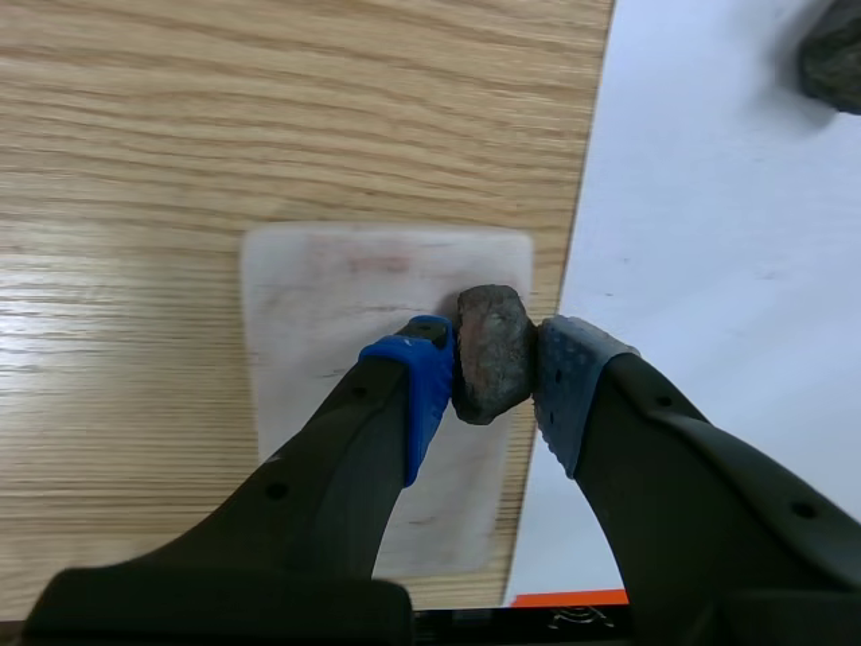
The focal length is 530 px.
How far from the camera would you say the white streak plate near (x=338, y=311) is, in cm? Approx. 11.8 cm
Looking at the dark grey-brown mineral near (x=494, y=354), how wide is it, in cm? Approx. 2.1 cm
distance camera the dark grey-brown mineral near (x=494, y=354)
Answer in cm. Approx. 13.2 cm
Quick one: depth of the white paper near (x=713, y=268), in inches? Approx. 5.2 in
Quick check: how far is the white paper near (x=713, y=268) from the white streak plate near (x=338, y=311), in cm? Approx. 9.3 cm
